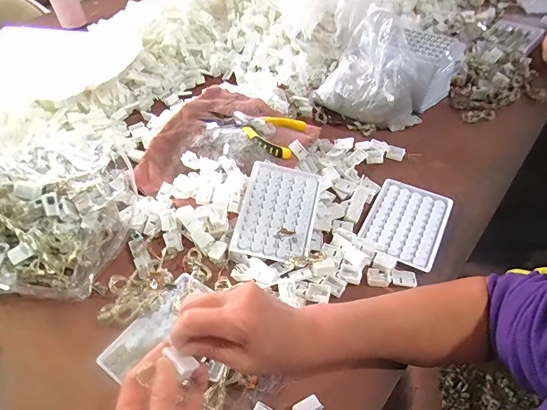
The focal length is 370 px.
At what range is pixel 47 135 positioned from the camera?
0.613 m

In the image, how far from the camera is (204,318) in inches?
10.75

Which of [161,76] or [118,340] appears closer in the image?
[118,340]

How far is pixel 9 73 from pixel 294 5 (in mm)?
588

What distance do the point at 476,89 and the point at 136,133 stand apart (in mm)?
621

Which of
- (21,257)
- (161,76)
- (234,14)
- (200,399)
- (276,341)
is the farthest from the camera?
(234,14)

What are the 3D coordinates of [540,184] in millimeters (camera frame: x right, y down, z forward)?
(595, -45, 812)

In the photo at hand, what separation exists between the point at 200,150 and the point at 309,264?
0.237 m

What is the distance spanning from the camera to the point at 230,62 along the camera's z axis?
79.1 cm

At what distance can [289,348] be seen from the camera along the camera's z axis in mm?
298

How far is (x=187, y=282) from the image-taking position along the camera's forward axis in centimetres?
43.7

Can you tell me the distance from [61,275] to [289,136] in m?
0.351

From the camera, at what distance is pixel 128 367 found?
0.376 metres

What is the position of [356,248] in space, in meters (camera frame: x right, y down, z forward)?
(0.102, 0.054, 0.452)

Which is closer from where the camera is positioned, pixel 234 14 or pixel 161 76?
pixel 161 76

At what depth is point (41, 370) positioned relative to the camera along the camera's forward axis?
381 mm

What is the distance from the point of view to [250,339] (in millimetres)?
277

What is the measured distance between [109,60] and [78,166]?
0.878 ft

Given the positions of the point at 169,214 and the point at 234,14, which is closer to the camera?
the point at 169,214

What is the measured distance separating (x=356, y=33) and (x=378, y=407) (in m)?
0.538

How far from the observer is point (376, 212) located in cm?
49.9

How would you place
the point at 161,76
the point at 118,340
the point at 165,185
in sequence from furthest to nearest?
the point at 161,76 → the point at 165,185 → the point at 118,340

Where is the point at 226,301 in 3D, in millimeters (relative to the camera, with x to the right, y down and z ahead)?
(-36, 76, 288)
